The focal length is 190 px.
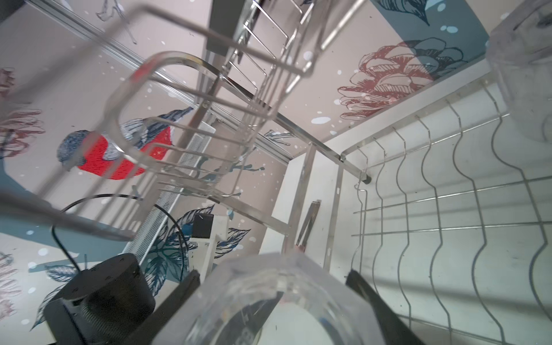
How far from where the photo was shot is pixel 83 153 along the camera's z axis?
569 millimetres

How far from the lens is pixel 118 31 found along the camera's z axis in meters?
0.586

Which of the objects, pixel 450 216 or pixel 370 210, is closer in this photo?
pixel 450 216

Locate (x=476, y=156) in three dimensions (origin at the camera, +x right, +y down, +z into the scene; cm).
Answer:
(26.3, -1.7, 25.3)

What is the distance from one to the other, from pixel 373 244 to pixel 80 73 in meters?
0.904

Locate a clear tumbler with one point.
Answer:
[278, 301]

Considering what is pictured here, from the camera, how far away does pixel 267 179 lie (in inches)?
32.19

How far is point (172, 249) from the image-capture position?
0.622 metres

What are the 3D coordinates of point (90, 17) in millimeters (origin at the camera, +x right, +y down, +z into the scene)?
(-558, -430, 585)

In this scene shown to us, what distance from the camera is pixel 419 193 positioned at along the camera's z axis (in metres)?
0.293

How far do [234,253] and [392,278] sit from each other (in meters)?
0.545

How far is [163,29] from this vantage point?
537mm

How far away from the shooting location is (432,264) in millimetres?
241

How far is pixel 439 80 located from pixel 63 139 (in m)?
0.952

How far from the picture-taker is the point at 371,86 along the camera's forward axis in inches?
18.10

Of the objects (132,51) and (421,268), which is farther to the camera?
(132,51)

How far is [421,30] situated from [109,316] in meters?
0.568

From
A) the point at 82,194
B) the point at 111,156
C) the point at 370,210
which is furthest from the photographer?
the point at 111,156
